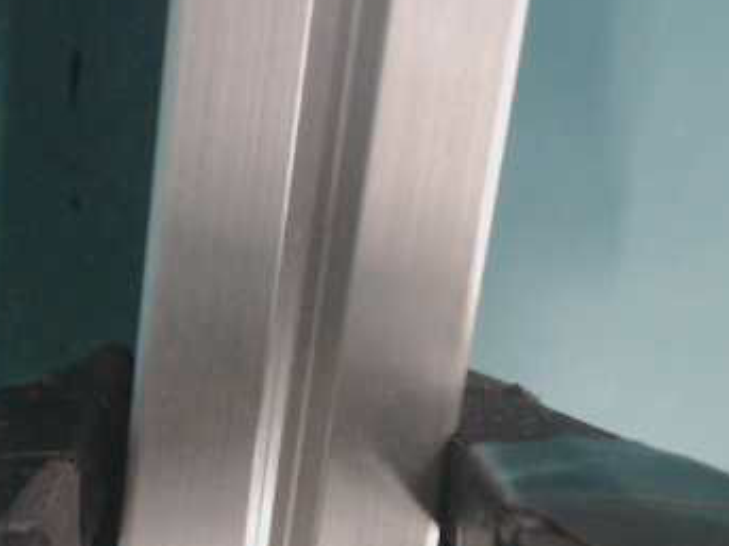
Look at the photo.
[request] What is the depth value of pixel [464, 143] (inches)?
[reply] 4.6 inches.
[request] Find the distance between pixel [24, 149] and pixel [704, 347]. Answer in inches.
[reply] 3.2 inches.
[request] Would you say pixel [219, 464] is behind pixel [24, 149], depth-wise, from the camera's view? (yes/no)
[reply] No.
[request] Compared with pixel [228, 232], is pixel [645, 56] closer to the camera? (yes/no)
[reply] No.
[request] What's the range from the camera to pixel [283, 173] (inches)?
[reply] 4.6 inches.
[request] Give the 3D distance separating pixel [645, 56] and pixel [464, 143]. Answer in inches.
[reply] 1.8 inches.
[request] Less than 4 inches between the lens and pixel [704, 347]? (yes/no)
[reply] No.
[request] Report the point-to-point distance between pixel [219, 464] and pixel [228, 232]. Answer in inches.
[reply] 0.8 inches.
